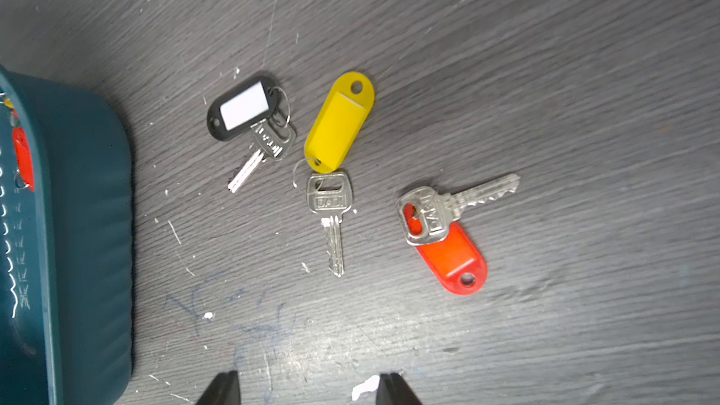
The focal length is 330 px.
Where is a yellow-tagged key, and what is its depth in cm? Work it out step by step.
Location: (348, 103)
Opposite edges: (319, 112), (358, 132)
Size in pixels = sqrt((358 - 319)^2 + (132 - 112)^2) = 44 px
Physical size: about 2.2 cm
Depth = focal length * physical size / size in pixels = 330 * 2.2 / 44 = 16.5 cm
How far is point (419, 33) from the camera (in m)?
0.146
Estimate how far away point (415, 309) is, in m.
0.169
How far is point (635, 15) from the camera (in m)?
0.120
